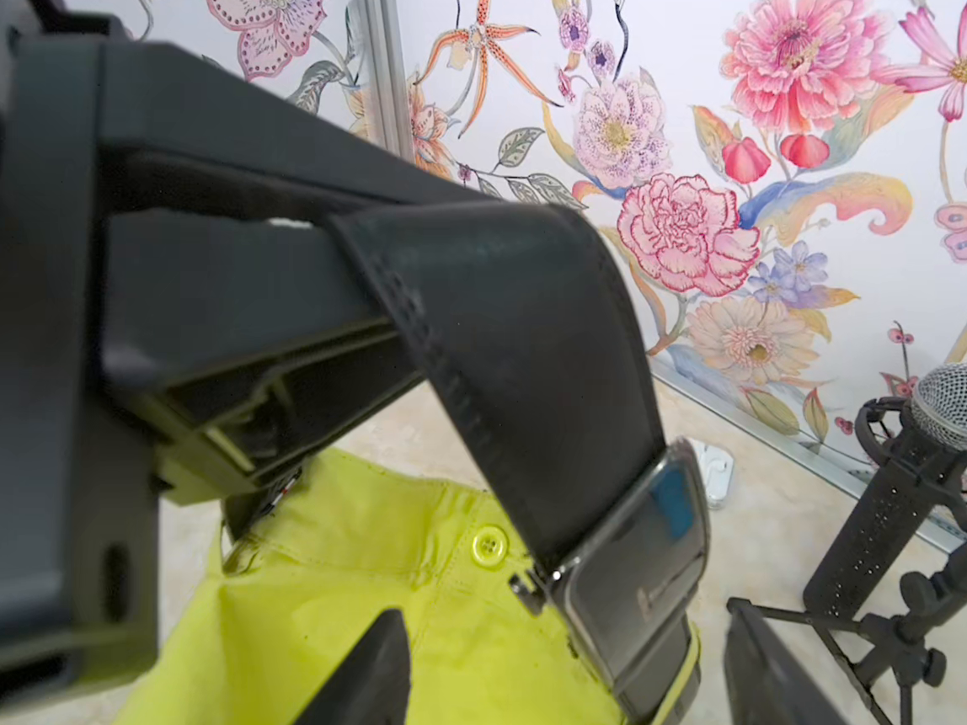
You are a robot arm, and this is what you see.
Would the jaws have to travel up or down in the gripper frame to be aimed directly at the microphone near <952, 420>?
Move down.
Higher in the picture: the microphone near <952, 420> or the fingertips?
The microphone near <952, 420> is higher in the picture.
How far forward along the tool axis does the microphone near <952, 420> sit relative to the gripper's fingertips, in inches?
8.8 inches or so.
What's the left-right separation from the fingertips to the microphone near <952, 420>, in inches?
Just about 9.2 inches to the right.
